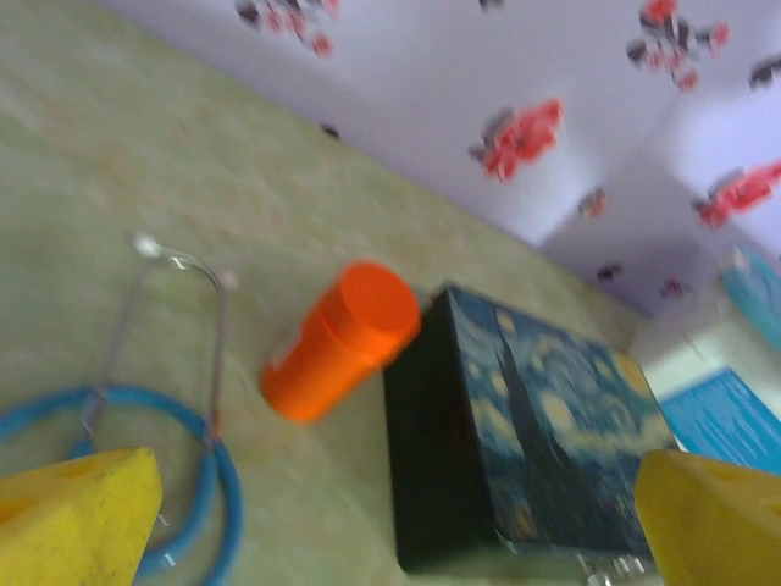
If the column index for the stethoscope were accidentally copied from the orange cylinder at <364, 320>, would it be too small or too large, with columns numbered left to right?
too large
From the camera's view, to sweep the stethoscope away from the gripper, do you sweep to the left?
yes
